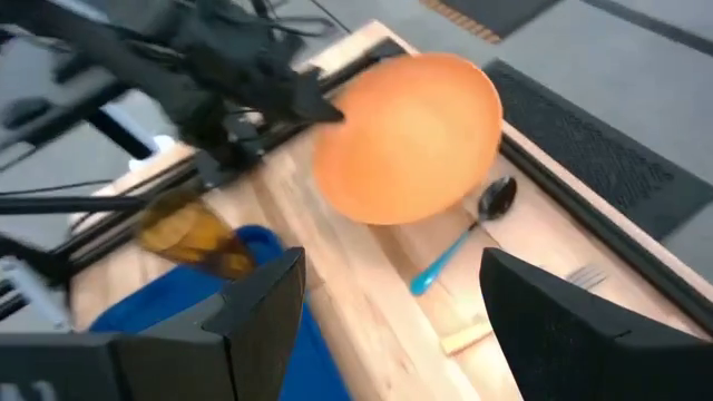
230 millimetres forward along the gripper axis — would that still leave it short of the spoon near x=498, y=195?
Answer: Yes
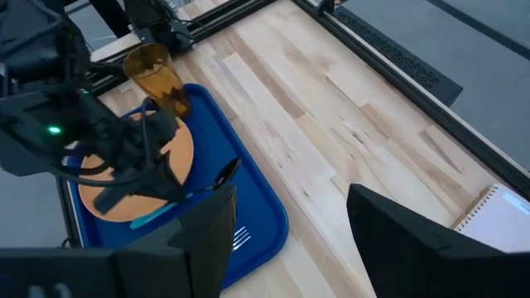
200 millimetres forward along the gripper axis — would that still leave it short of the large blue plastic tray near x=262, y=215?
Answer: Yes
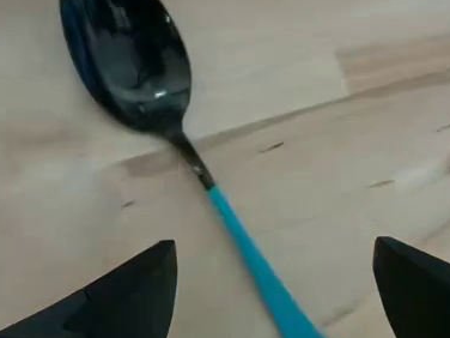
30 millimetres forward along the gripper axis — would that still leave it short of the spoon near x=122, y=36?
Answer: Yes
